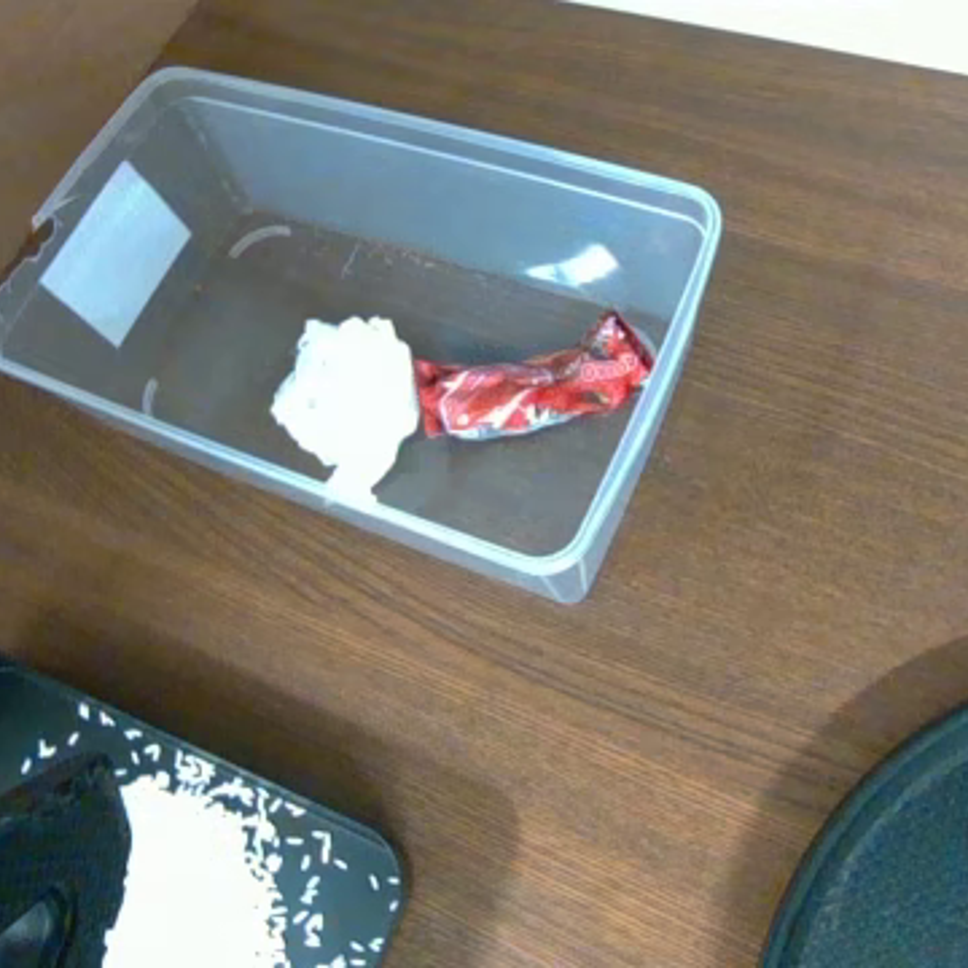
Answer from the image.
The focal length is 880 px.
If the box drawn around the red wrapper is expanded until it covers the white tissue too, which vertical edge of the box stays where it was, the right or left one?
right

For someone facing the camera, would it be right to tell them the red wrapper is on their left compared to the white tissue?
yes

